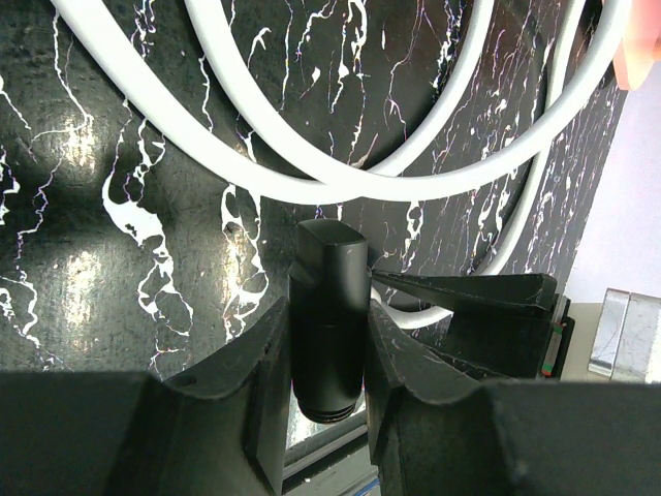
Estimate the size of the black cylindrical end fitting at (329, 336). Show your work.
Real size: about 6.3 cm
Edge pixels: (329, 219), (329, 422)
Size in pixels = 422 - 219 = 203 px
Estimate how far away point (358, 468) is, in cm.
38.7
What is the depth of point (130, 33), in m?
0.154
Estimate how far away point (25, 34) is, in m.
0.133
